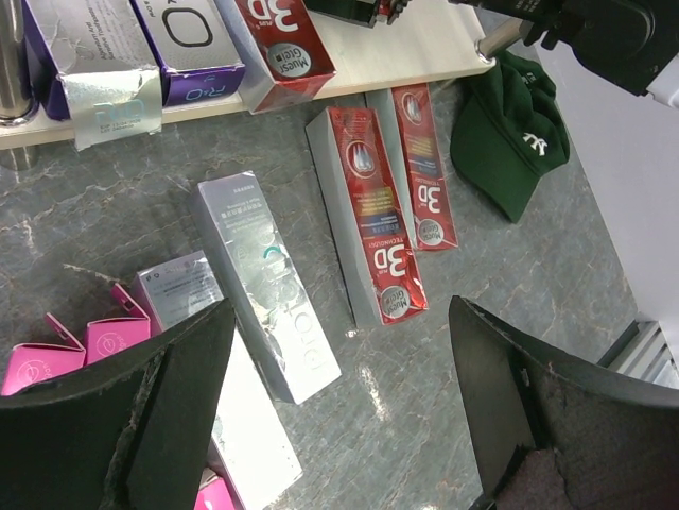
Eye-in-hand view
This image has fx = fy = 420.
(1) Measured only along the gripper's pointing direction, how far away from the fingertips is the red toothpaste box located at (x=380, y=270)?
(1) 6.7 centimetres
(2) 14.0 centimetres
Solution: 2
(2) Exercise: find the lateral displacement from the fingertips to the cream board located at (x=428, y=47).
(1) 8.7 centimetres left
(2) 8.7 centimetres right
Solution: 2
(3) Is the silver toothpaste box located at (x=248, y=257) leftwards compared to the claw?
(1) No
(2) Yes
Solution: 2
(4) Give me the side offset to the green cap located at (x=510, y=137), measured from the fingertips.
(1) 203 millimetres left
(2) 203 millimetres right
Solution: 2
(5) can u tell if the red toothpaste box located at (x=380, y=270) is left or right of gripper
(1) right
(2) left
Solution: 1
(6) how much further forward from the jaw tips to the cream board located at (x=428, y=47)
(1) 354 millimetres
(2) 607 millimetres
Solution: 1
